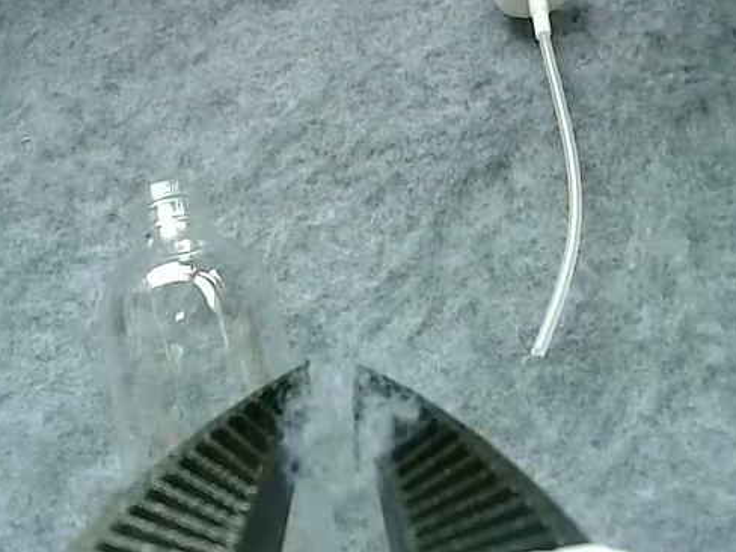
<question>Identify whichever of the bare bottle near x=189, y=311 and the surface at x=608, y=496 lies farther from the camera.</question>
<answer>The bare bottle near x=189, y=311</answer>
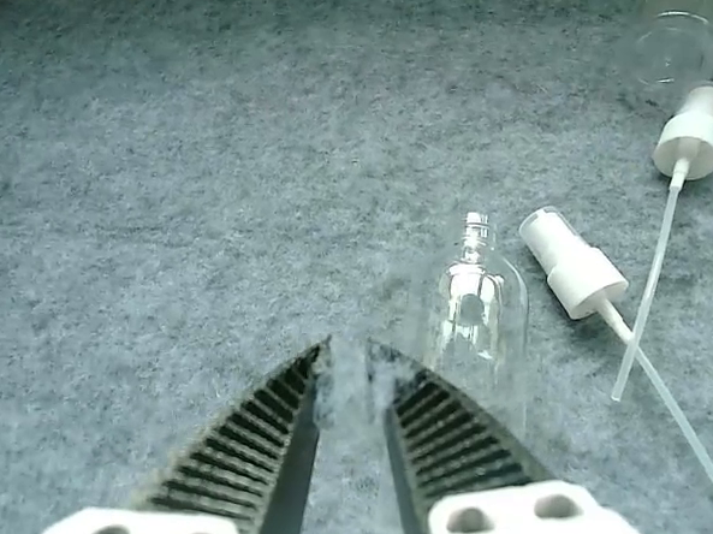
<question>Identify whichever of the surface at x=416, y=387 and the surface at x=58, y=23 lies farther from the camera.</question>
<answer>The surface at x=58, y=23</answer>
